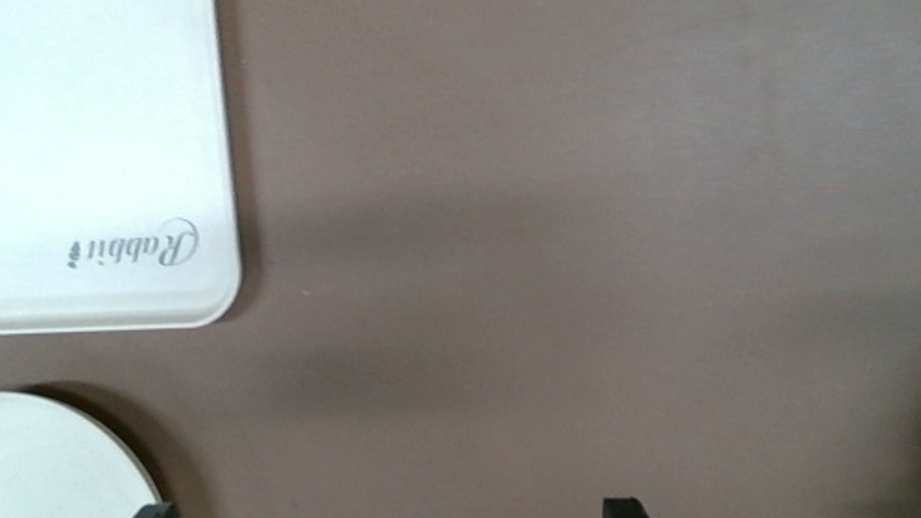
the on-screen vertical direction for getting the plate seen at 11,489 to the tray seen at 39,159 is up
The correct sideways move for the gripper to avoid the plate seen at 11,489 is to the right.
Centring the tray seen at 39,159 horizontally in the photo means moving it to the right.
